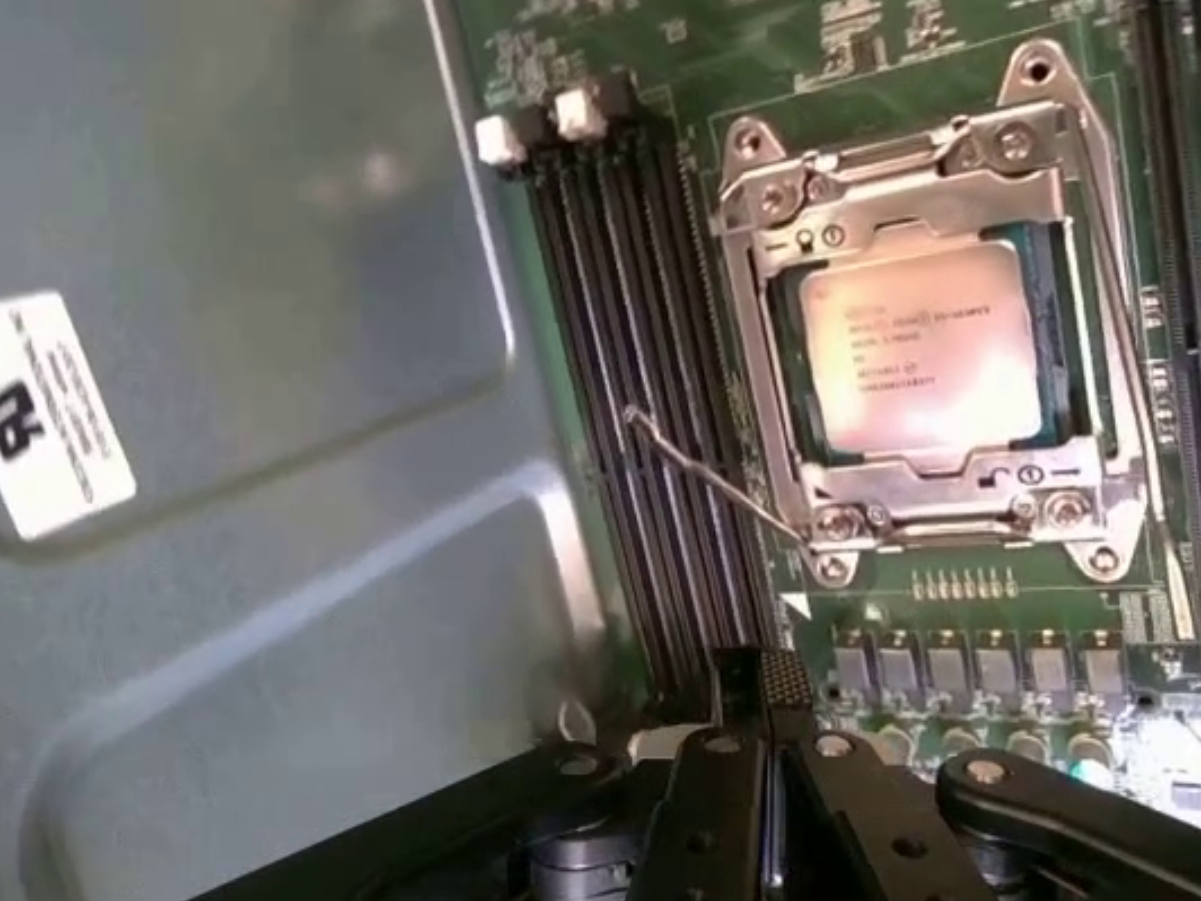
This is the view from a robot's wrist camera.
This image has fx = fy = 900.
Give me the range from the camera to the cpu at [910, 353]. No need to be exact. Reply in plain English. The distance from the camera to the cpu at [910, 353] is 0.17m.
How wide does the hand have to open to take the cpu at [910, 353]? No need to be exact. Reply in plain English. Side to side, the width of the cpu at [910, 353] is about 0.04m.
distance from the long black connector strips at [644, 373] to the cpu at [910, 353]? No need to be exact. Reply in plain English. Measured point to point, the long black connector strips at [644, 373] and the cpu at [910, 353] are 0.06m apart.
